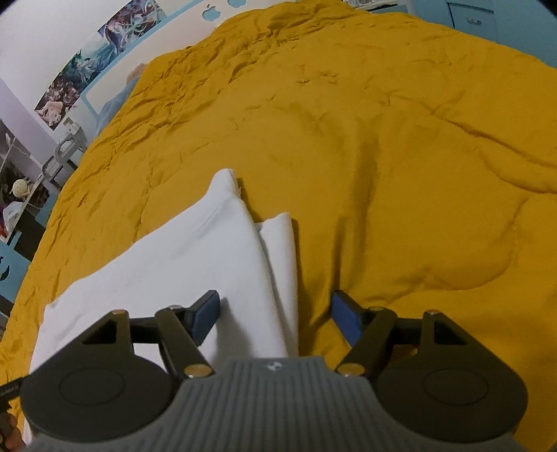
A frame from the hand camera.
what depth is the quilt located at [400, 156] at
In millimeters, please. Close to 155 millimeters.
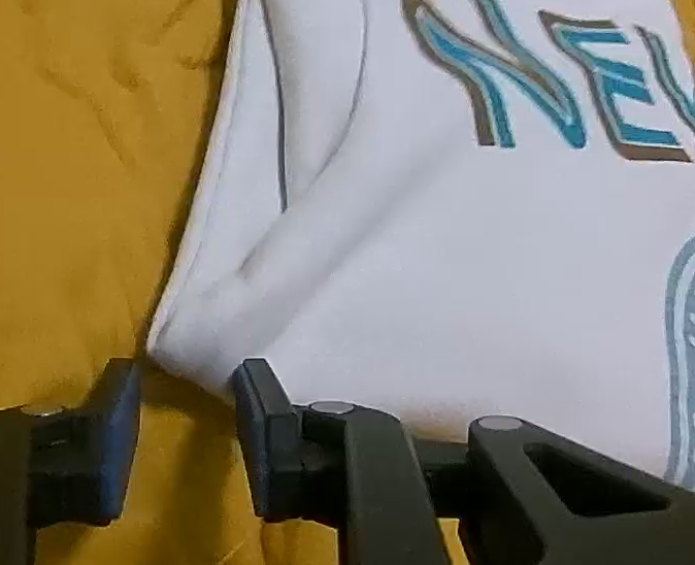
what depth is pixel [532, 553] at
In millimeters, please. Close to 78 millimeters.
